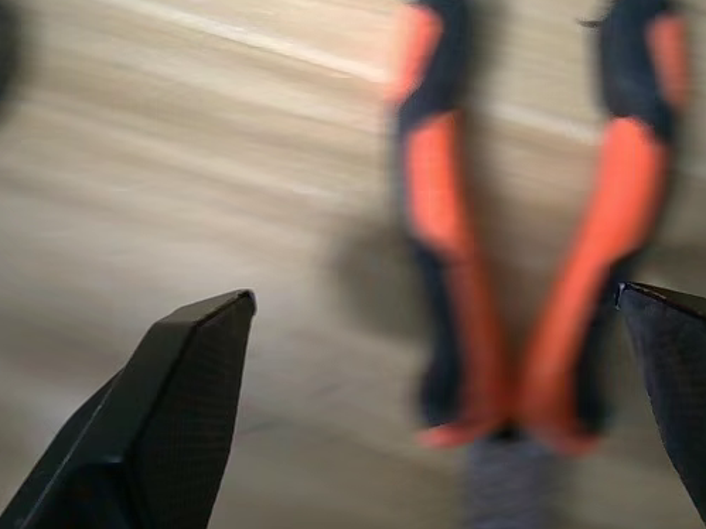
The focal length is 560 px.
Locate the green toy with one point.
not in the image
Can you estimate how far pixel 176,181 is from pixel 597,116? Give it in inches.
3.7
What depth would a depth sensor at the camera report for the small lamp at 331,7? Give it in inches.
not visible
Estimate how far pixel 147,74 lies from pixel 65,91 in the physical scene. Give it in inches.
0.8
